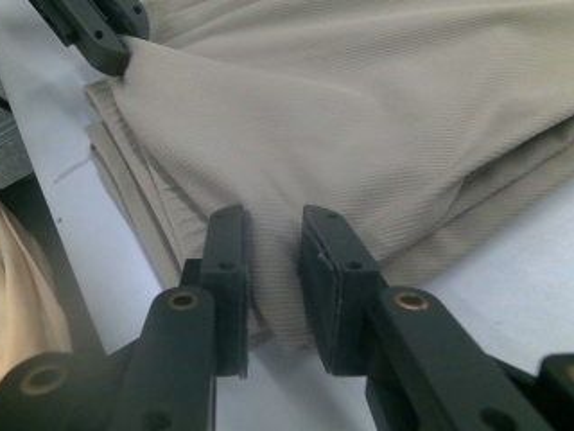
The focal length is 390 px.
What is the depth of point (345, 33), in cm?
16.3
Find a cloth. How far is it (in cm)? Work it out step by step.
Location: (406, 114)
Opposite edges: (103, 174), (571, 174)
Size in pixels = 571 − 103 = 468 px
Physical size ≈ 16.8 cm
Depth = focal length × physical size / size in pixels = 390 × 16.8 / 468 = 14.0 cm
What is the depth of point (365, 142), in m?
0.12
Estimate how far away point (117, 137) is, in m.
0.16
